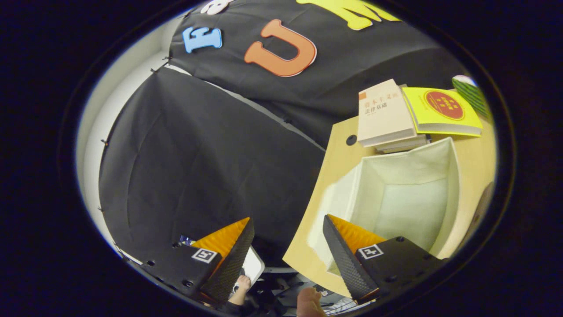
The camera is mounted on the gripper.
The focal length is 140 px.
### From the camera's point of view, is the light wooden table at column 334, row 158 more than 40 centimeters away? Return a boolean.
true

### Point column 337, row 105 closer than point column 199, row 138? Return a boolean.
true

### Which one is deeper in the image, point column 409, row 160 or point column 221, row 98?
point column 221, row 98

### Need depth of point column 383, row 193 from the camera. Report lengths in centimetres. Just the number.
31.4

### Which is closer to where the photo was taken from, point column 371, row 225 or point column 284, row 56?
point column 371, row 225

